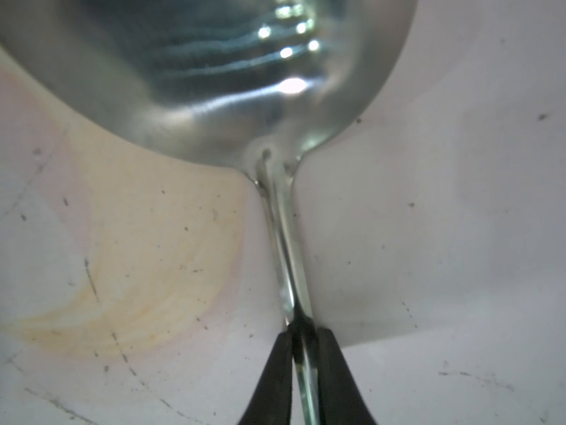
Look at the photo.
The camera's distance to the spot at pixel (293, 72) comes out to 7.0cm.
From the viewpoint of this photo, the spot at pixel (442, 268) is 8.2cm away.
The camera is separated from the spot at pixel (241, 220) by 8.8cm.
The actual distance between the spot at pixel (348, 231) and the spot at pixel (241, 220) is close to 3.9cm.
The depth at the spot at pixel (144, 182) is 8.9cm.
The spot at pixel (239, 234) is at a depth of 9.0cm.
